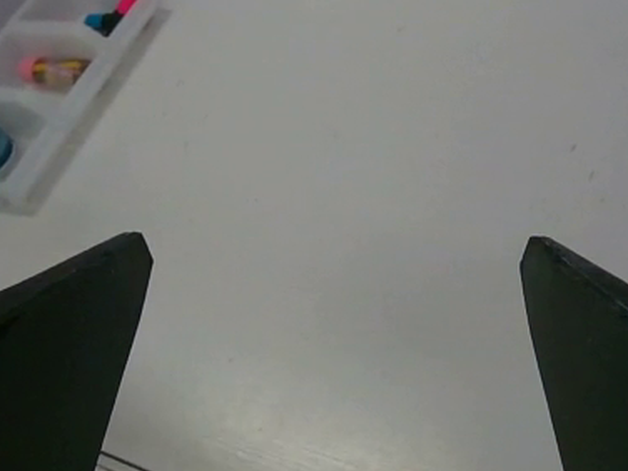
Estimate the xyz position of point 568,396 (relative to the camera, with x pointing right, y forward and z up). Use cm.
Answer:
(4.6, 11.8, -2.9)

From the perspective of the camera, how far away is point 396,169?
2.228ft

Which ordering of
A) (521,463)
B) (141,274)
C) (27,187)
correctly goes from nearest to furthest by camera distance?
(141,274) → (521,463) → (27,187)

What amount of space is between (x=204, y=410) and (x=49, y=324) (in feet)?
1.713

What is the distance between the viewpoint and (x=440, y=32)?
0.765 m

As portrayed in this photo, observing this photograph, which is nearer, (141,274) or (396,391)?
(141,274)

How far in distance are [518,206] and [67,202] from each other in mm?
530

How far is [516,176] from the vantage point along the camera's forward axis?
62.7 centimetres

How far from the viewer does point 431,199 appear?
64.5cm

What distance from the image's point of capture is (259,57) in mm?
843

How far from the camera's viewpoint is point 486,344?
1.816 ft

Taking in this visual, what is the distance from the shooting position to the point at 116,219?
0.768 metres

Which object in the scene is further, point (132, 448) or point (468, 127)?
point (468, 127)

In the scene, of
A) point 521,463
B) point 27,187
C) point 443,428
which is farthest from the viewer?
point 27,187

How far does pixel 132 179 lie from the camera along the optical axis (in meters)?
0.797

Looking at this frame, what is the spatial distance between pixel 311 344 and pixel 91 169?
397 mm

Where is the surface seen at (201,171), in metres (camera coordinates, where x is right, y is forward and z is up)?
(-0.130, 0.767, 0.075)

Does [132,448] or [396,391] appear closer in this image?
[396,391]

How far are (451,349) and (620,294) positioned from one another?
472 millimetres

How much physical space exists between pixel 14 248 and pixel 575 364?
0.792m

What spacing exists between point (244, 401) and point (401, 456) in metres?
0.149

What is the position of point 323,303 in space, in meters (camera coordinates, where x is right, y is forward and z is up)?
(0.009, 0.625, -0.062)

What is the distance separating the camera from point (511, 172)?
0.631 m
